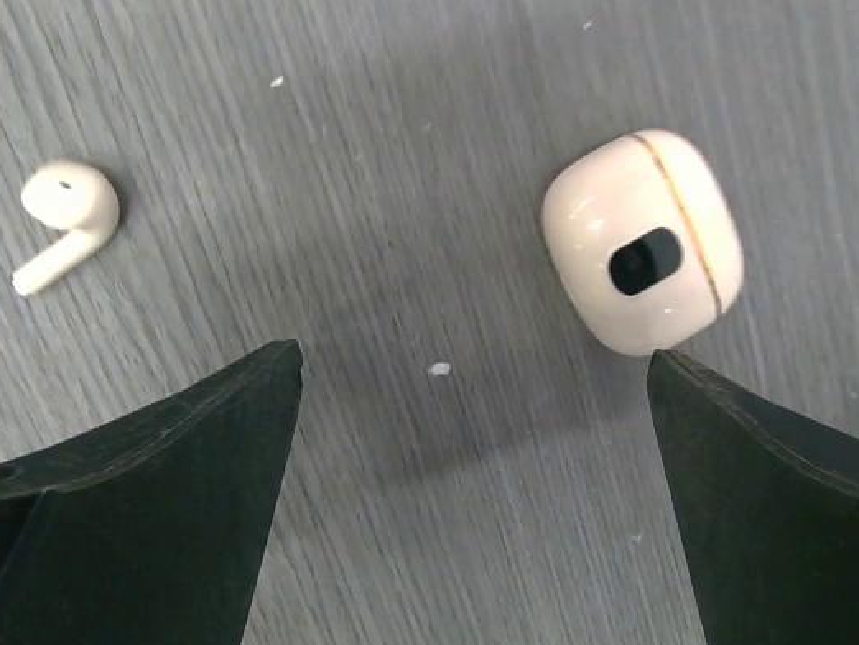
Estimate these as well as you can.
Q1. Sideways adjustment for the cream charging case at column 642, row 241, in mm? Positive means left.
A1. -40

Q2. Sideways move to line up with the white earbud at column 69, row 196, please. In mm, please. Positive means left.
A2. +82

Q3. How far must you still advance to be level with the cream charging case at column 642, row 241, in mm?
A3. 22

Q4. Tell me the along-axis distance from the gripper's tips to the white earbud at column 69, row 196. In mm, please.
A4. 16

